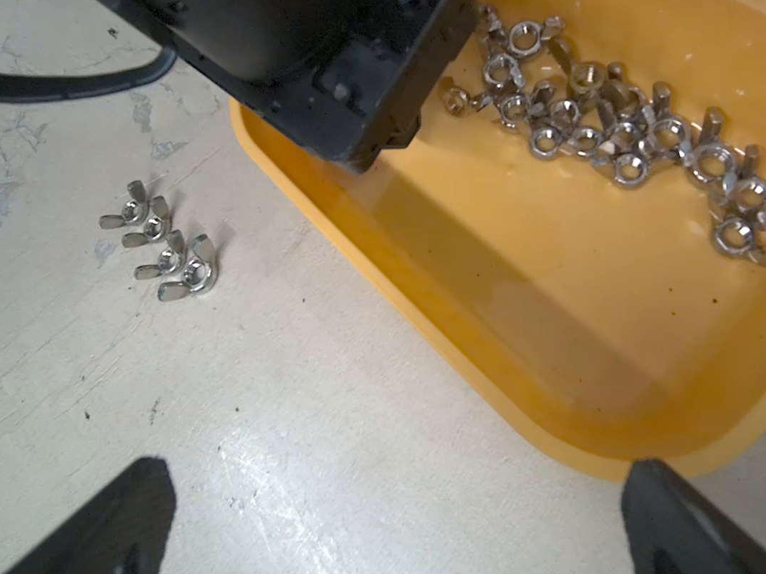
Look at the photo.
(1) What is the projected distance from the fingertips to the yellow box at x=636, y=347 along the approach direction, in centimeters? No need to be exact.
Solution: 10 cm.
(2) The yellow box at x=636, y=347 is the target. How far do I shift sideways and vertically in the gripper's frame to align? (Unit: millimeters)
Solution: Right by 103 mm and down by 53 mm.
